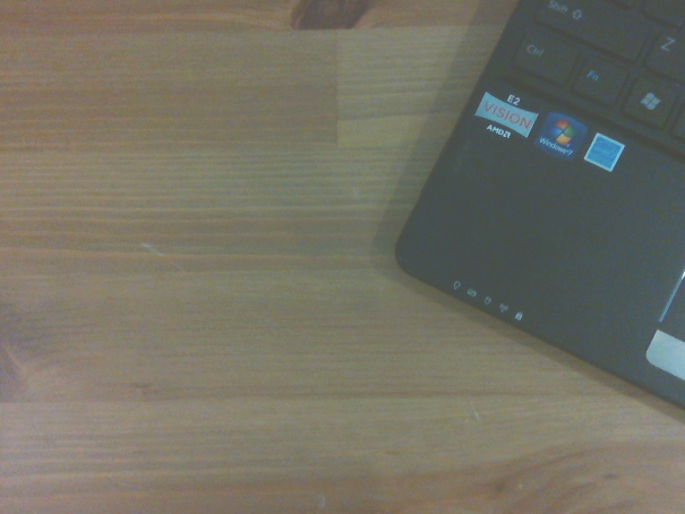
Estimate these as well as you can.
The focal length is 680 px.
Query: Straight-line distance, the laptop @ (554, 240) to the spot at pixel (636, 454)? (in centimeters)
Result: 8.2 centimeters.
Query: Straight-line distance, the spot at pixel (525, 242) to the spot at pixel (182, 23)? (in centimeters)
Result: 16.2 centimeters.
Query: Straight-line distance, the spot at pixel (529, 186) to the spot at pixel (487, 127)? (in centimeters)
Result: 2.8 centimeters.
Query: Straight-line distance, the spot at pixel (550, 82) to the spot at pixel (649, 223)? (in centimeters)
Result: 6.4 centimeters.
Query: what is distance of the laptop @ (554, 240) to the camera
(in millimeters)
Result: 252 millimeters.
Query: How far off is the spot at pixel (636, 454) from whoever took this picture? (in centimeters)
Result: 24.4 centimeters.
